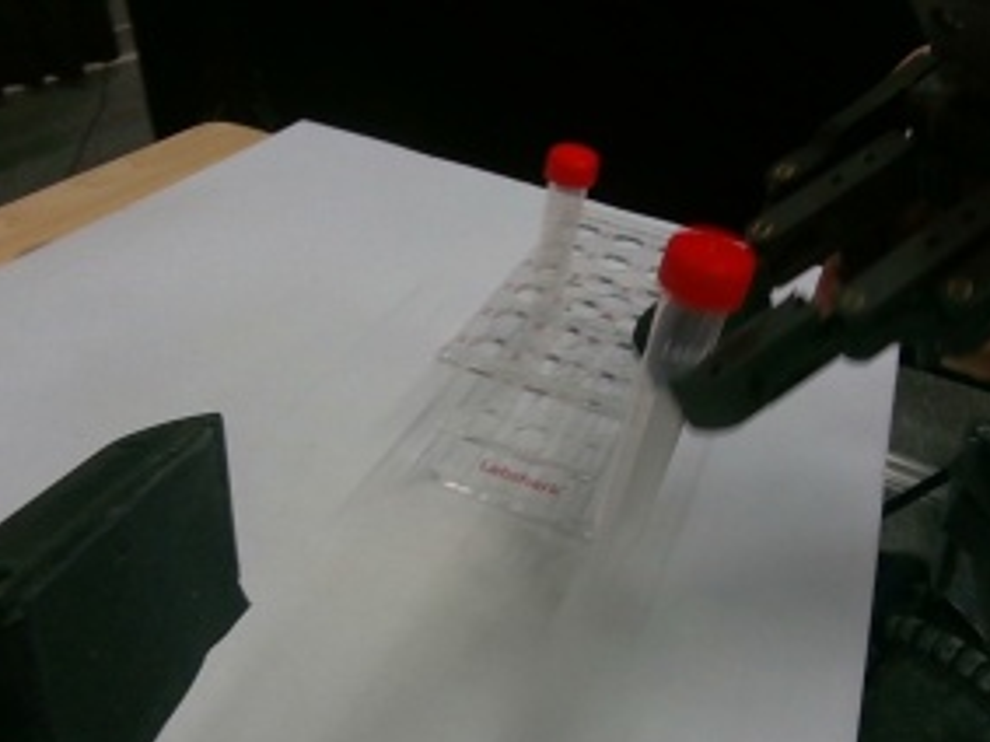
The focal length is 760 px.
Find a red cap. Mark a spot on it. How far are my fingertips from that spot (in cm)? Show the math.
Where the fingertips would meet: at (579, 472), depth ≈ 11.4 cm
Red cap: at (708, 267), depth ≈ 17.5 cm
Forward = object depth - fingertip depth = 17.5 - 11.4 = 6.1 cm
Right of the fingertips ≈ 3.5 cm
Down from the fingertips ≈ -4.3 cm
Total distance = sqrt(forward^2 + right^2 + down^2) = sqrt(6.1^2 + 3.5^2 + (-4.3)^2) = 8.2 cm
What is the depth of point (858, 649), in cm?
30.1
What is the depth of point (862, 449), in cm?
39.4
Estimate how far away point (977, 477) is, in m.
0.09
